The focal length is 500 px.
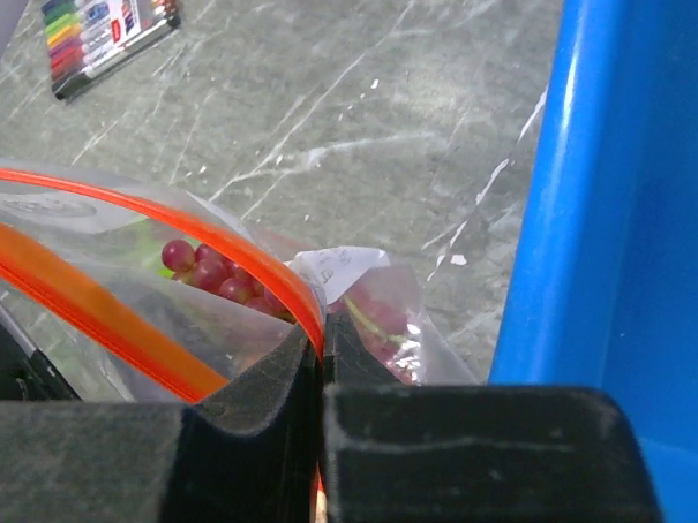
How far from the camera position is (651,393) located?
0.241m

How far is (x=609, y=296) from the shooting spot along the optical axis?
0.248 m

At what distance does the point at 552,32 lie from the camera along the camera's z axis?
28.5cm

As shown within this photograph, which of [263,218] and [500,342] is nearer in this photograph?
[500,342]

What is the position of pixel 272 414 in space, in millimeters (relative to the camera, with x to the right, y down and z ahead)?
(-11, 21, 69)

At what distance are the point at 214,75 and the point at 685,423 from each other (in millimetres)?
375

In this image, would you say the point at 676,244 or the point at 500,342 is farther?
the point at 676,244

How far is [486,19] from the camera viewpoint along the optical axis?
0.989 ft

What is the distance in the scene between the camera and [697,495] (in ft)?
0.745

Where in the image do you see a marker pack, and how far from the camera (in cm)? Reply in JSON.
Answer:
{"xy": [109, 23], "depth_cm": 42.2}

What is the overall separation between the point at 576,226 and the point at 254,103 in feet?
0.903

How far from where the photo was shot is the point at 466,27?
30.6 centimetres

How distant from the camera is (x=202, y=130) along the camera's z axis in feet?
1.254

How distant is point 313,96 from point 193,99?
4.27 inches

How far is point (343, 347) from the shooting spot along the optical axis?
10.7cm

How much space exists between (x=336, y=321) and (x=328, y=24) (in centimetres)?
28.5

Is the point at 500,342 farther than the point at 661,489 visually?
No

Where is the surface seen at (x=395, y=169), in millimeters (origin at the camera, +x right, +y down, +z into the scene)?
(29, -57, 314)
